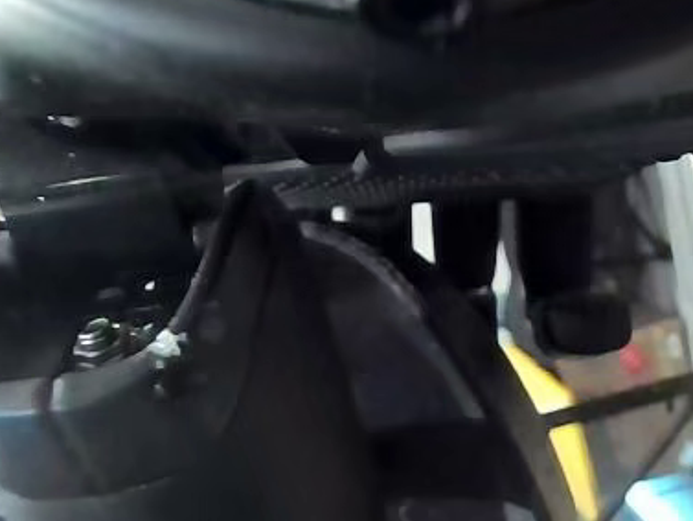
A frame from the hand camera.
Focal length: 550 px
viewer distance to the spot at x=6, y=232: 8cm
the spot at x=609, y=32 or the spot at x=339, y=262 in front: The spot at x=609, y=32
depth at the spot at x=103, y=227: 7cm
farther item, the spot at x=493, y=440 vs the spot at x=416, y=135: The spot at x=493, y=440
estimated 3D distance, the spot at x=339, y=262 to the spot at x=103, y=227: 4cm
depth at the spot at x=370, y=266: 10cm
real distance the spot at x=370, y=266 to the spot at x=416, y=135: 4cm
